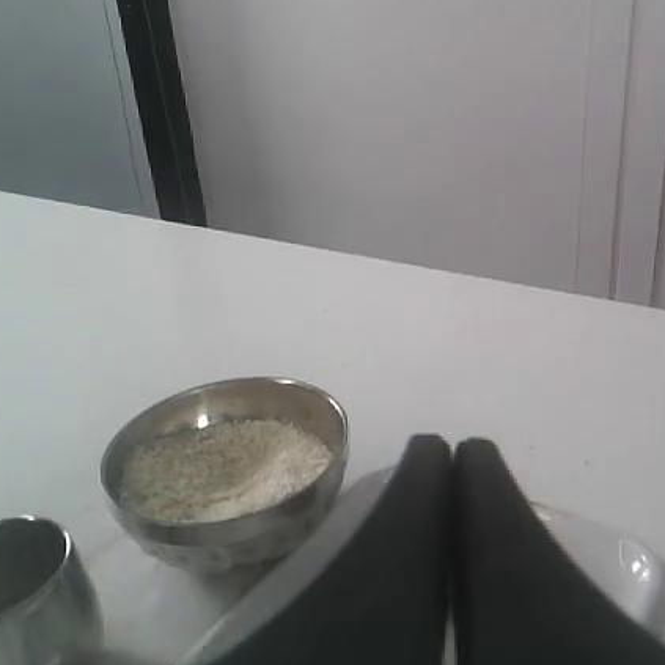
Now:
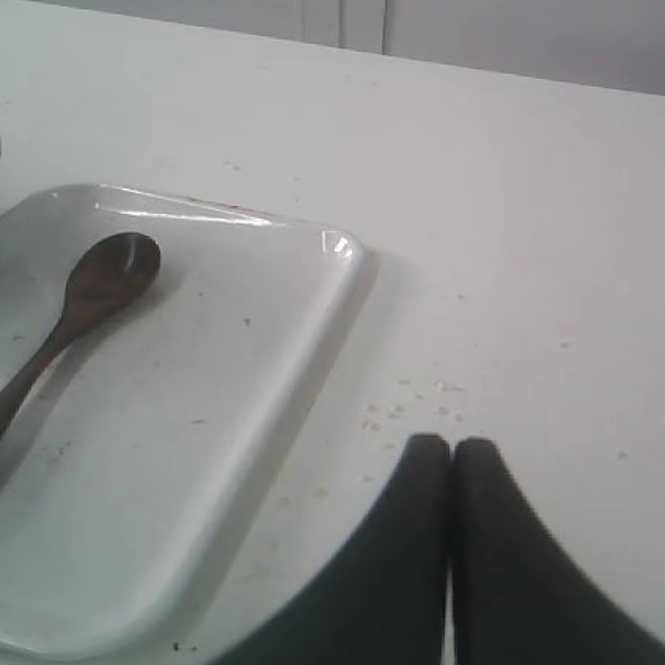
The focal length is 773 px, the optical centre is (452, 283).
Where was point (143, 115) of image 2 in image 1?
[453, 380]
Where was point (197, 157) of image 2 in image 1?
[499, 434]
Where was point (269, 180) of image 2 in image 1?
[565, 466]
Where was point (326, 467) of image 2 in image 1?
out of view
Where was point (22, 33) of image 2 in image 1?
[356, 285]
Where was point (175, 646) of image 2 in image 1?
out of view
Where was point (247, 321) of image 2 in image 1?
hidden
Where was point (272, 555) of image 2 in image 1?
out of view
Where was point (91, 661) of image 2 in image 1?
out of view
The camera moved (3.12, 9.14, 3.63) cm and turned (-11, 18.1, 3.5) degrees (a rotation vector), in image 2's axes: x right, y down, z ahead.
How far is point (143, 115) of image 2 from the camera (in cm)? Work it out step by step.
Same point in image 1: (453, 380)
Lens distortion: small
With the camera's turn undone = (453, 380) rotated by (11, -18.1, -3.5) degrees = (202, 238)
Parallax in y = 238 − 115 = 123 px
Pixels from centre = 238 − 283 = -45 px
Depth = (focal length × move down − pixels from centre × move ahead) ÷ parallax = (773 × 9.14 − (-45) × 3.63) ÷ 123 = (7065.22 − (-163.35)) ÷ 123 = 7228.57 ÷ 123 = 58.8 cm
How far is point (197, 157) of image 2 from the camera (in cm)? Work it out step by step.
Same point in image 1: (499, 434)
Lens distortion: small
With the camera's turn undone = (499, 434) rotated by (11, -18.1, -3.5) degrees = (256, 289)
Parallax in y = 289 − 157 = 132 px
Pixels from centre = 289 − 283 = 6 px
Depth = (focal length × move down − pixels from centre × move ahead) ÷ parallax = (773 × 9.14 − 6 × 3.63) ÷ 132 = (7065.22 − 21.78) ÷ 132 = 7043.44 ÷ 132 = 53.4 cm
